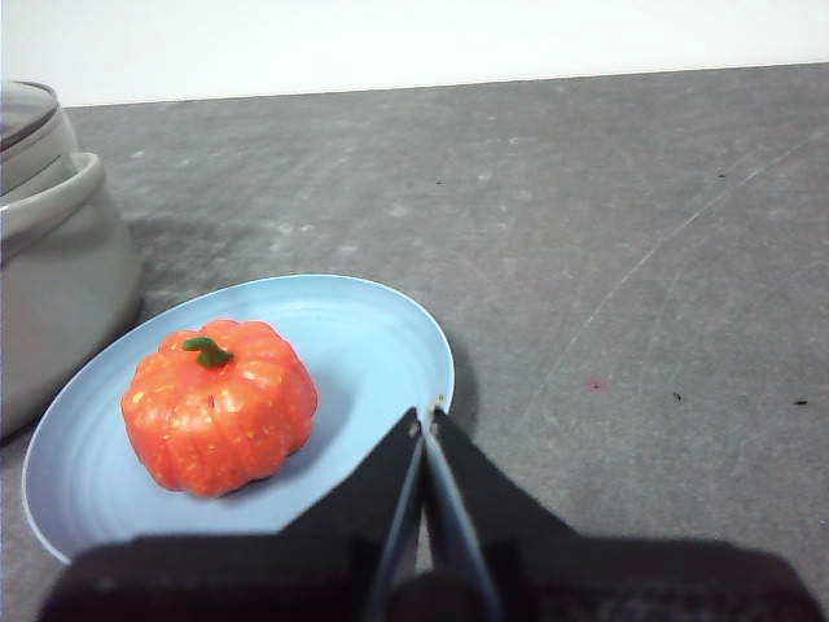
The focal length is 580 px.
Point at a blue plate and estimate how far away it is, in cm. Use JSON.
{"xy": [376, 353], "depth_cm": 32.5}
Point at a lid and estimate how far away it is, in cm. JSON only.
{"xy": [33, 115], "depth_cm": 29.4}
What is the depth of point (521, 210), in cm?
44.7
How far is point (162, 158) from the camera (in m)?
0.642
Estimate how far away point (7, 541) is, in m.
0.259
